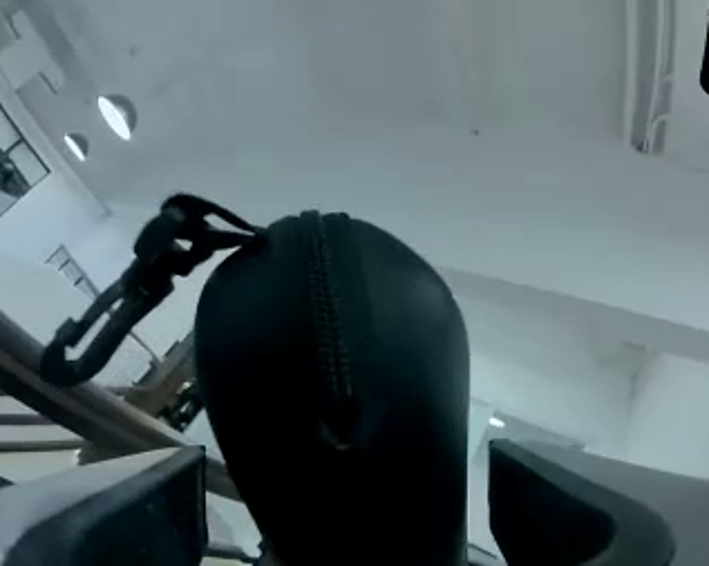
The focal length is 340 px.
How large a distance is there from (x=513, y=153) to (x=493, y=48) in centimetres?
69.3

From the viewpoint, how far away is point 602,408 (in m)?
2.525

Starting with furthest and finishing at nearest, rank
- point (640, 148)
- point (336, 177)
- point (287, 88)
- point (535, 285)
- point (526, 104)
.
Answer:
1. point (287, 88)
2. point (336, 177)
3. point (526, 104)
4. point (640, 148)
5. point (535, 285)

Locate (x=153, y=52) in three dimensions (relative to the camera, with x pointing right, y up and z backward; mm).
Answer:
(-2262, 2611, -3025)

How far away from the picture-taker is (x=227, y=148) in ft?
11.931

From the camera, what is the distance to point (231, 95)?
10.302 ft

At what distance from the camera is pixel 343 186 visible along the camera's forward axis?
2359 mm

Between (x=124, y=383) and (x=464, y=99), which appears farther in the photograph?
(x=464, y=99)

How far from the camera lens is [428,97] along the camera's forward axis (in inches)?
91.85

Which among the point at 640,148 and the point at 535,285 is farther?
the point at 640,148

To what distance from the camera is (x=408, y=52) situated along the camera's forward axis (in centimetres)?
212.2

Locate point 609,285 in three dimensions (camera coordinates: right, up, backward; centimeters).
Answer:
(103.7, -0.9, -118.9)

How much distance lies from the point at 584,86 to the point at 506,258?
1.302 metres

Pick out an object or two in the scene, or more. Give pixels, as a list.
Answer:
- strap (133, 280)
- case (332, 430)

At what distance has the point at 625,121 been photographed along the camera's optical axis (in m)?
1.578

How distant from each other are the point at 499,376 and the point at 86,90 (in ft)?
21.705

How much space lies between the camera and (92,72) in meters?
3.558

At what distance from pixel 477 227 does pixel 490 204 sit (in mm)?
194
